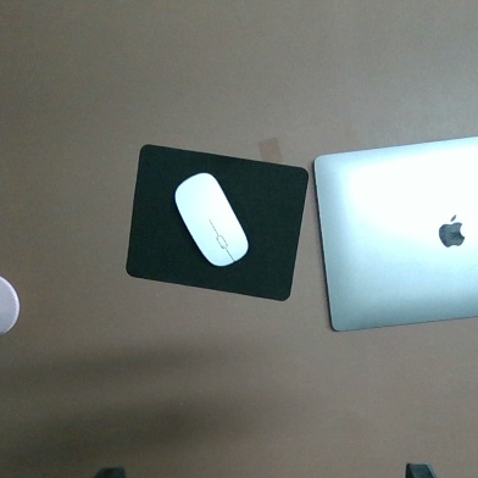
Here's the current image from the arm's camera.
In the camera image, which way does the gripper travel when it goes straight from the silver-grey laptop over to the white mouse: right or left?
Left
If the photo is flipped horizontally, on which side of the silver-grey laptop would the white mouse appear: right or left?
Right
